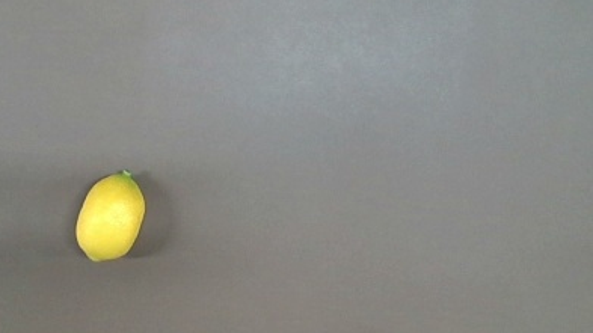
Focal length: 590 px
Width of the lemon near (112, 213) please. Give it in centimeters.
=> 5.8 cm.
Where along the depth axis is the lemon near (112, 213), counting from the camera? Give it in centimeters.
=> 54.9 cm.
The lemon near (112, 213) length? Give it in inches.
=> 3.6 in.
